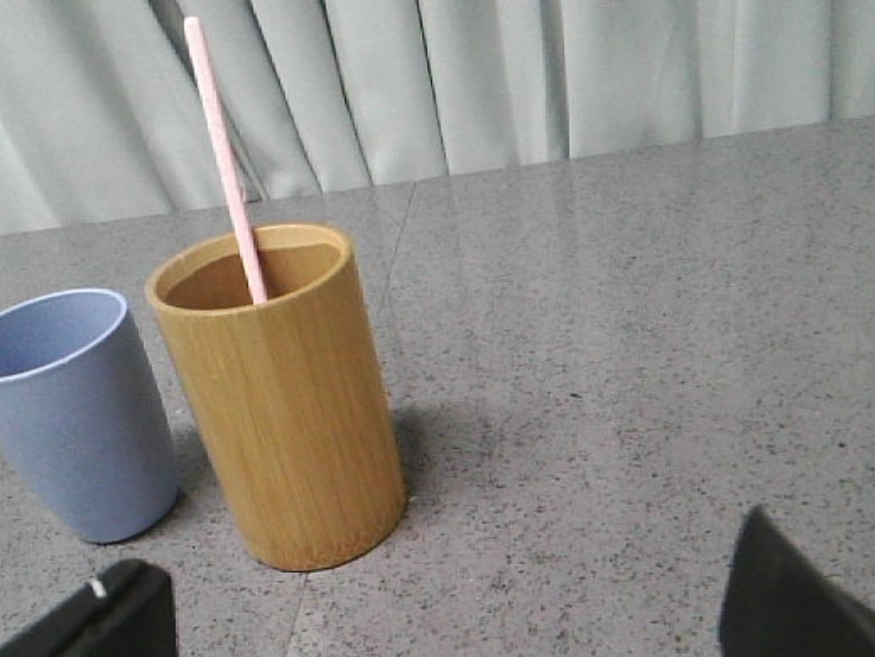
How far left/right must the TCP travel to sit in line with the cup at (54, 379) (centimetres)?
Answer:
Roughly 15.5cm left for the cup at (54, 379).
How far off are the gripper fingertips from the pale pink chopstick at (193, 32) (centimetres)?
Answer:
About 29.0cm.
How much more forward travel do the fingers need to be level with the cup at (54, 379) (centimetres)?
Answer:
Something like 21.9cm.
